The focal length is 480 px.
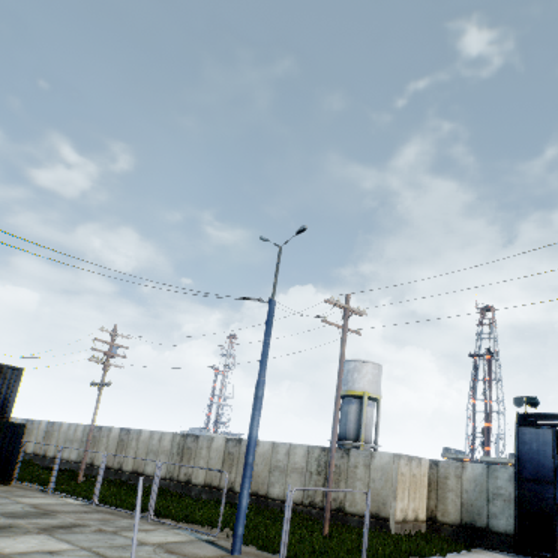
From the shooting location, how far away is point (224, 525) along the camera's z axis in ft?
57.7

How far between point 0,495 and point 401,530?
16964 millimetres

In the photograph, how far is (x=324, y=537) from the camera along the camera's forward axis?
16366 millimetres

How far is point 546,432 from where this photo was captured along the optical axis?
65.2 ft

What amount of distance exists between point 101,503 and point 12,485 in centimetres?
661

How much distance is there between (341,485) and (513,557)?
7.85m

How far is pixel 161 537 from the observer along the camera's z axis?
47.6ft

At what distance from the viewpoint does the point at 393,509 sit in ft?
64.7

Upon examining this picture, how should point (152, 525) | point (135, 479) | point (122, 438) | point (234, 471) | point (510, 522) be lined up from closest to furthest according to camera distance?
point (152, 525) < point (510, 522) < point (234, 471) < point (135, 479) < point (122, 438)

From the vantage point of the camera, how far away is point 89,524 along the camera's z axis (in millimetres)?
15543

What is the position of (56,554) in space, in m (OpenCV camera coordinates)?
(-5.26, 6.66, 11.21)

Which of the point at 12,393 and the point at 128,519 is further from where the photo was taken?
the point at 12,393

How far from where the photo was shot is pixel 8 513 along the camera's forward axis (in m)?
15.9

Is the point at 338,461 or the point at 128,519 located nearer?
the point at 128,519

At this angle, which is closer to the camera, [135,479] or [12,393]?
[12,393]

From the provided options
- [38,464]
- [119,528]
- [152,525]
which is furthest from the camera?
[38,464]

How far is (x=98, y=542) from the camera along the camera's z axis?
1297 centimetres

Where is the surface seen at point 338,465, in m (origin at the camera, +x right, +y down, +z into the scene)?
(2.93, 9.28, 22.30)

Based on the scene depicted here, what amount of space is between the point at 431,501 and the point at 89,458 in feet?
84.9

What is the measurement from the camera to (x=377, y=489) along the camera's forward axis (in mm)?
20564

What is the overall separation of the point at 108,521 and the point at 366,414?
30.4m

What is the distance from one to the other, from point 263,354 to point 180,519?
881cm

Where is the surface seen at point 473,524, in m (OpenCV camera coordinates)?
(8.94, 11.43, 20.31)
